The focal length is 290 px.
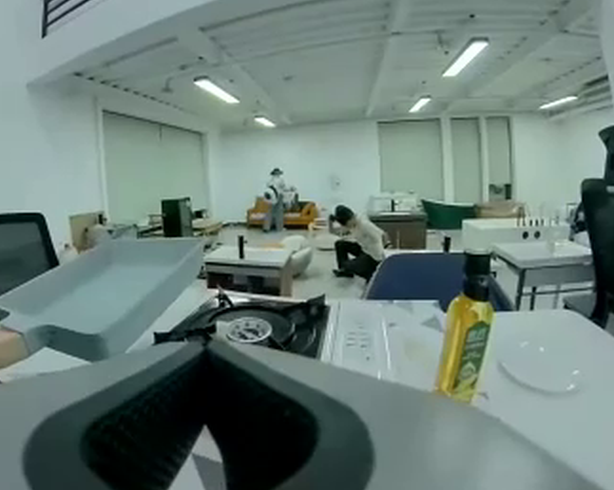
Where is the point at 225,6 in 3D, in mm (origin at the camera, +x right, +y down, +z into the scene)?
(-477, -1733, 1615)

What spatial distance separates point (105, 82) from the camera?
9.545 ft

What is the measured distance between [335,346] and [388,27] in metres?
3.21

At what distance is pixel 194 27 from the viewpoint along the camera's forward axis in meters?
2.09

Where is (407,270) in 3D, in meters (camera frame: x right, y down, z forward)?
(0.264, 0.068, 0.786)

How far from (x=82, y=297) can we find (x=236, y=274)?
1.84 m

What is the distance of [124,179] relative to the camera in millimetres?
3728

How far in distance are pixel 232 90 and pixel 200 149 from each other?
2156 millimetres

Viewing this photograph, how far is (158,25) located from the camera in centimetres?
164.7

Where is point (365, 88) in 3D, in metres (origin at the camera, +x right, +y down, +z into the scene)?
(1.109, -2.552, 4.551)

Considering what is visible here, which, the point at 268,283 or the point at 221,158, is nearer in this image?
the point at 268,283

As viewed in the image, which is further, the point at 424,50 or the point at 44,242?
the point at 424,50

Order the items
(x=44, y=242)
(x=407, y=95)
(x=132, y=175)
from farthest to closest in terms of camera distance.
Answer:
(x=407, y=95)
(x=132, y=175)
(x=44, y=242)

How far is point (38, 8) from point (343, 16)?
3.55 meters

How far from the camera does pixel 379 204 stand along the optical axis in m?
5.32

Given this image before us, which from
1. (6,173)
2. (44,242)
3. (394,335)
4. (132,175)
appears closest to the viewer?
(394,335)

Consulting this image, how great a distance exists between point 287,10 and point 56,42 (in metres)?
2.40

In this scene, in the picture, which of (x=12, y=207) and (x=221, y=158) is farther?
(x=221, y=158)

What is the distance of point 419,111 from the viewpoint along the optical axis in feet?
20.03

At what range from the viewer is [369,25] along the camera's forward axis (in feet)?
8.60

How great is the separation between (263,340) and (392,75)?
4.82m

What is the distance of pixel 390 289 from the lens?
0.75 m

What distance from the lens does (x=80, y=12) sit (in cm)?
174.4
